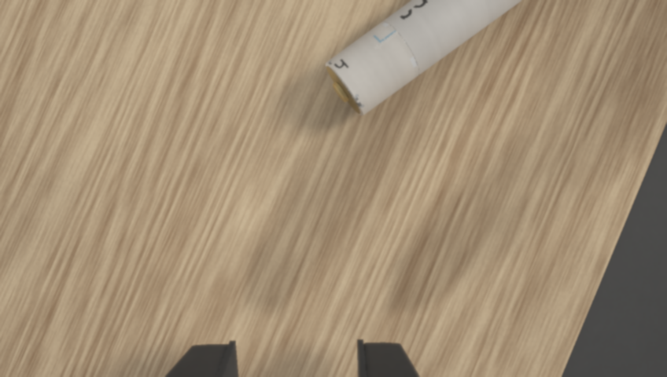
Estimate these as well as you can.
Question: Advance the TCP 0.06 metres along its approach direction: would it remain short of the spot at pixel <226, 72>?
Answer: no

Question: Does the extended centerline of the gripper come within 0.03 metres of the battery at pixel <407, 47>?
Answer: no

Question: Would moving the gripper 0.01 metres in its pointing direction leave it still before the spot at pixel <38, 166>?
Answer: yes

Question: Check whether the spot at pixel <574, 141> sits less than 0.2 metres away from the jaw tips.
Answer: yes

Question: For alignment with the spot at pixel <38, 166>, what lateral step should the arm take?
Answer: left by 0.064 metres

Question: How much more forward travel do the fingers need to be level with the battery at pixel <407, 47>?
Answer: ~0.018 metres

